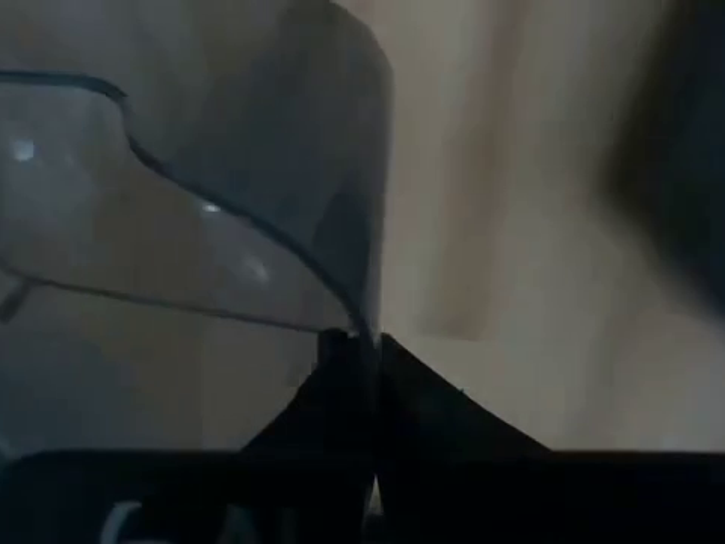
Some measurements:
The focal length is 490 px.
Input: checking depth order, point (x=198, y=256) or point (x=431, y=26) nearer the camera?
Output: point (x=431, y=26)
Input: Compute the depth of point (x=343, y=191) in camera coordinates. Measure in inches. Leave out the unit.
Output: 8.9
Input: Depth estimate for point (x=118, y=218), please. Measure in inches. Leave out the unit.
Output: 8.9
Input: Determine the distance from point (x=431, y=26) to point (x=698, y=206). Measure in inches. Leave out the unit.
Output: 5.5
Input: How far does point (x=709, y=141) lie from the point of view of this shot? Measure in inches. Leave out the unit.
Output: 8.3
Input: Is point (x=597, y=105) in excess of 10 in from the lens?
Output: no
